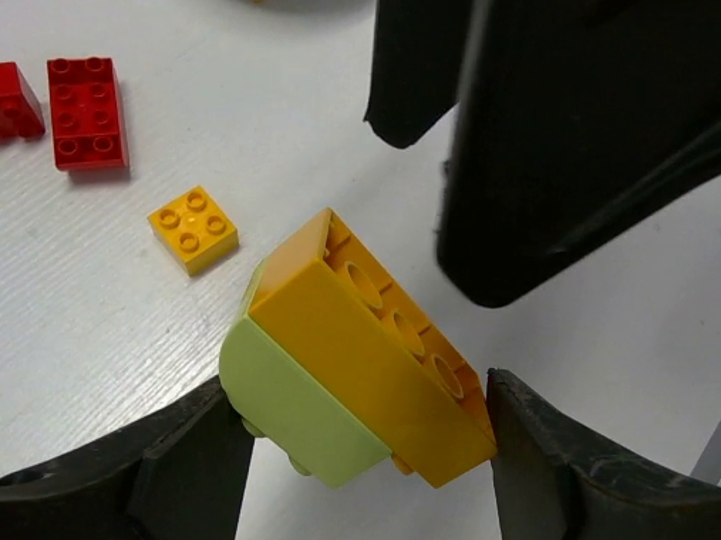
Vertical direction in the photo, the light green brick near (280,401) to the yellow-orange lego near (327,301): up.
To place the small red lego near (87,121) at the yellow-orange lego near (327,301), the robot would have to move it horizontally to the right in the image.
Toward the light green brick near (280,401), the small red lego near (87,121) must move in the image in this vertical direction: down.
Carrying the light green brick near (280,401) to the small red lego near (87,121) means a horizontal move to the left in the frame.
